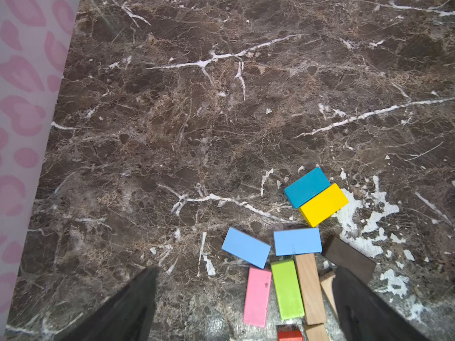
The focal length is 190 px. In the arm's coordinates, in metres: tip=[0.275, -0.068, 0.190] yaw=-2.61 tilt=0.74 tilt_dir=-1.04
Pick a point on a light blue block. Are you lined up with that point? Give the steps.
Light blue block: pixel (242, 245)
Going straight down, the gripper lands at: (244, 246)
Error right in the image ≈ -0.004 m
Error up in the image ≈ 0.001 m
Image right, in the arm's axes = (cos(yaw), sin(yaw)) = (cos(-2.61), sin(-2.61)) = (-0.862, -0.507)
Image up, in the arm's axes = (-sin(yaw), cos(yaw)) = (0.507, -0.862)
Move = error right × image right + error up × image up = -0.004 × (-0.862, -0.507) + 0.001 × (0.507, -0.862) = (0.004, 0.001) m
Goal = tip + move = (0.275, -0.068) + (0.004, 0.001) = (0.279, -0.067) m
Length of the move = √(0.004² + 0.001²) = 0.004 m
Lined up (within 0.02 m)? 0.004 < 0.02, so yes
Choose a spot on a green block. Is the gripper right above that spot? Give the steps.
Green block: pixel (283, 269)
Going straight down, the gripper lands at: (244, 246)
Error right in the image ≈ 0.050 m
Error up in the image ≈ -0.026 m
Image right, in the arm's axes = (cos(yaw), sin(yaw)) = (cos(-2.61), sin(-2.61)) = (-0.862, -0.507)
Image up, in the arm's axes = (-sin(yaw), cos(yaw)) = (0.507, -0.862)
Move = error right × image right + error up × image up = 0.050 × (-0.862, -0.507) + (-0.026) × (0.507, -0.862) = (-0.056, -0.003) m
Goal = tip + move = (0.275, -0.068) + (-0.056, -0.003) = (0.219, -0.071) m
Length of the move = √((-0.056)² + (-0.003)²) = 0.056 m
Lined up (within 0.02 m)? 0.056 ≥ 0.02, so no
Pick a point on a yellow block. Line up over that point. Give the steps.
Yellow block: pixel (325, 204)
Going straight down, the gripper lands at: (244, 246)
Error right in the image ≈ 0.110 m
Error up in the image ≈ 0.051 m
Image right, in the arm's axes = (cos(yaw), sin(yaw)) = (cos(-2.61), sin(-2.61)) = (-0.862, -0.507)
Image up, in the arm's axes = (-sin(yaw), cos(yaw)) = (0.507, -0.862)
Move = error right × image right + error up × image up = 0.110 × (-0.862, -0.507) + 0.051 × (0.507, -0.862) = (-0.069, -0.100) m
Goal = tip + move = (0.275, -0.068) + (-0.069, -0.100) = (0.206, -0.168) m
Length of the move = √((-0.069)² + (-0.100)²) = 0.121 m
Lined up before moving (within 0.02 m)? 0.121 ≥ 0.02, so no
